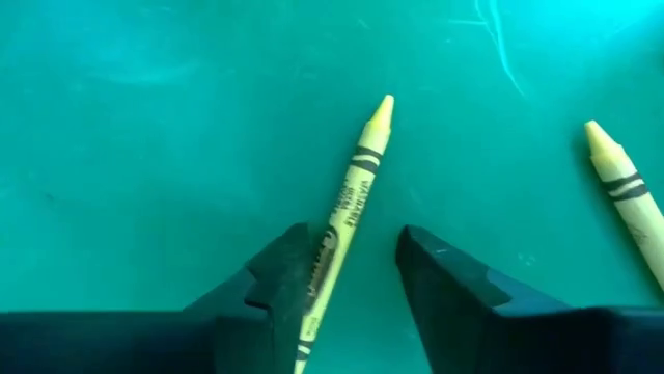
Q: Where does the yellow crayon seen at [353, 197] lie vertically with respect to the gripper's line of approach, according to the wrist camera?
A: 2.0 cm up
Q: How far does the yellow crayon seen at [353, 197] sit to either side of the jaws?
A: 0.4 cm to the left
